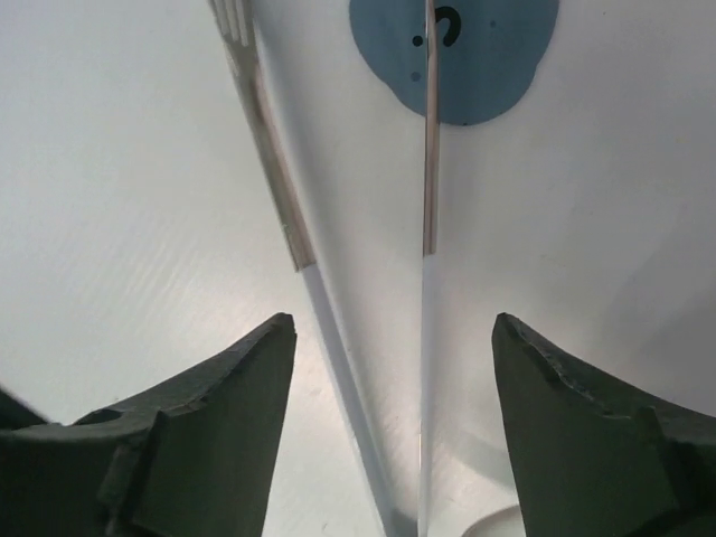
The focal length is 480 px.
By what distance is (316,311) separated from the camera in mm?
221

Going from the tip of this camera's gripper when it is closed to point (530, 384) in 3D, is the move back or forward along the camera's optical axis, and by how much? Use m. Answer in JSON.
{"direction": "back", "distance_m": 0.043}

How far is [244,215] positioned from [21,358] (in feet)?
0.44

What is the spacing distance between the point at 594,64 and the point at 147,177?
198 millimetres

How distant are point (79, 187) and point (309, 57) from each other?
4.73 inches

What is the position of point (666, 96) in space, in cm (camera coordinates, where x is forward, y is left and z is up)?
(18.5, -12.5, 7.0)

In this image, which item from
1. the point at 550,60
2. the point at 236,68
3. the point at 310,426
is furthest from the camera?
the point at 310,426

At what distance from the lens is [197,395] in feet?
0.28

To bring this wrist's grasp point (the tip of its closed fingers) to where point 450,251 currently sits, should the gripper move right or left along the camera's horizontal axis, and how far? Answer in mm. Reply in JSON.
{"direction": "right", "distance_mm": 29}

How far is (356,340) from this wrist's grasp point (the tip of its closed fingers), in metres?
0.07

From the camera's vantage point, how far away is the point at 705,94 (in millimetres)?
182

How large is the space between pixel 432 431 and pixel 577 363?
0.13 meters

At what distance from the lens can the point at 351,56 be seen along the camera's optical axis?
202 mm

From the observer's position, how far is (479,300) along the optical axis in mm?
209

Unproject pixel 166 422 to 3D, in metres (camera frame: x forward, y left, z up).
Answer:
(0.073, 0.028, -0.023)

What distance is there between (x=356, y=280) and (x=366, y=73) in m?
0.09

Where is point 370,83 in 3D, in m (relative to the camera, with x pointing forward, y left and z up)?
(0.202, -0.006, 0.078)

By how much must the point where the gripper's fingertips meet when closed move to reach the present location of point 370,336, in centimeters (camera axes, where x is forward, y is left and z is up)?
(7.0, 0.5, -1.4)

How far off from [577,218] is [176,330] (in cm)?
18.8

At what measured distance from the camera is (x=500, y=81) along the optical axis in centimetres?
19.3

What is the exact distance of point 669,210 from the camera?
0.626 feet

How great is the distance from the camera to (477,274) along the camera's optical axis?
0.21 metres

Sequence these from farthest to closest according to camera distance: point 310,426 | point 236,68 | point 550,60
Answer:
point 310,426 > point 236,68 > point 550,60

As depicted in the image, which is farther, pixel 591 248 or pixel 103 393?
pixel 103 393

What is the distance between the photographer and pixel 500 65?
192 millimetres

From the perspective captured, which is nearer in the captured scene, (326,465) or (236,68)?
(236,68)
